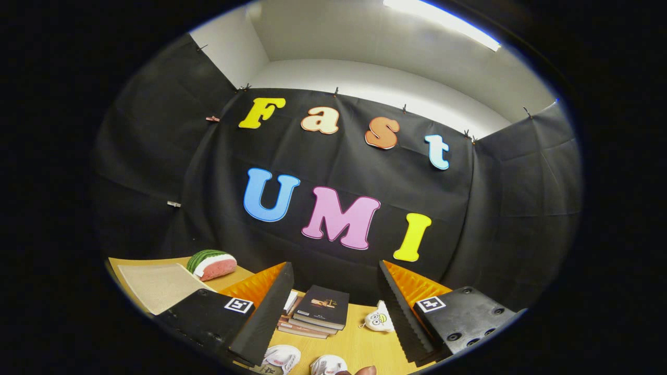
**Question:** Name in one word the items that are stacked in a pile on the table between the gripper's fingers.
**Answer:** Books

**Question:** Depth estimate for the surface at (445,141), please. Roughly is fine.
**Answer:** ~92 centimetres

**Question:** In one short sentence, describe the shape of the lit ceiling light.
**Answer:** It is a long, narrow strip.

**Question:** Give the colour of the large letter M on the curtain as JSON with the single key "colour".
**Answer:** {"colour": "pink"}

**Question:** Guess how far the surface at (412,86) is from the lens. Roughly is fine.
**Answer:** ~111 centimetres

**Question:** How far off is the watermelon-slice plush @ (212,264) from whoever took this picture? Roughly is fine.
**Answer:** ~49 centimetres

